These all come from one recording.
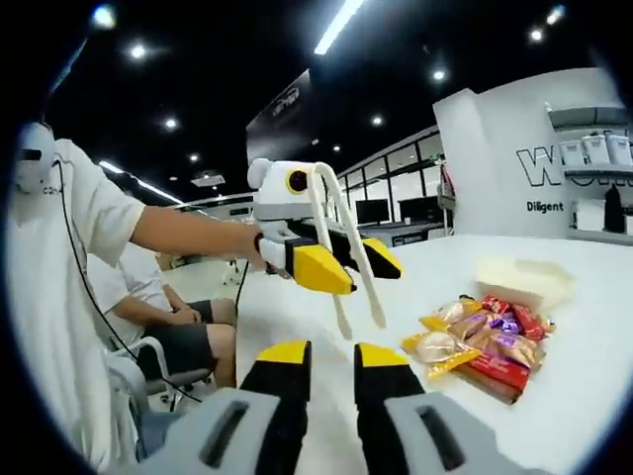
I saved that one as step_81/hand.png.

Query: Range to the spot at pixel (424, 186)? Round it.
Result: Seen from the camera, the spot at pixel (424, 186) lies at a depth of 340cm.
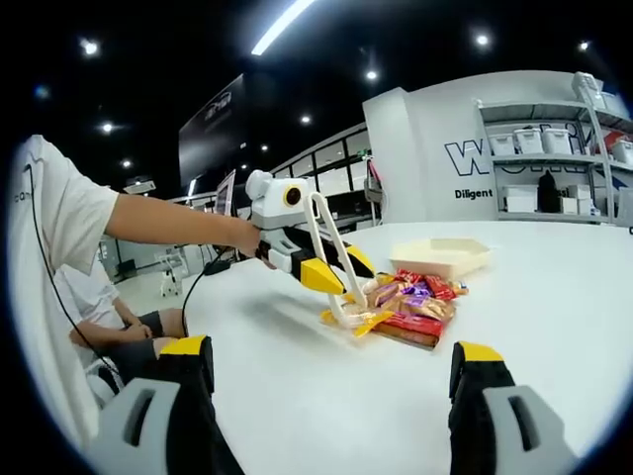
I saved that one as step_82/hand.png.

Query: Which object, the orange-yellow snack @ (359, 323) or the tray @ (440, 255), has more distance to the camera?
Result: For the orange-yellow snack @ (359, 323) versus the tray @ (440, 255), the deeper object is the tray.
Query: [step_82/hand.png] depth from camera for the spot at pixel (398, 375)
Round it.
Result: From where the picture was taken, the spot at pixel (398, 375) is about 13cm away.
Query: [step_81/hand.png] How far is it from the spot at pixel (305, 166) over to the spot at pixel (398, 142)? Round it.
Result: The spot at pixel (398, 142) lies at a distance from the spot at pixel (305, 166) of about 434cm.
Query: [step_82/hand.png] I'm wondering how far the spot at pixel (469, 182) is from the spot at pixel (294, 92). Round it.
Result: Going straight from the spot at pixel (294, 92) to the spot at pixel (469, 182) covers 272cm.
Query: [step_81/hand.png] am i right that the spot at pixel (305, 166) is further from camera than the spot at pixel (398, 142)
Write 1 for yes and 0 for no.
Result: 0
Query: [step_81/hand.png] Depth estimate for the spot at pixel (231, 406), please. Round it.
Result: The spot at pixel (231, 406) lies at roughly 5cm from the camera.
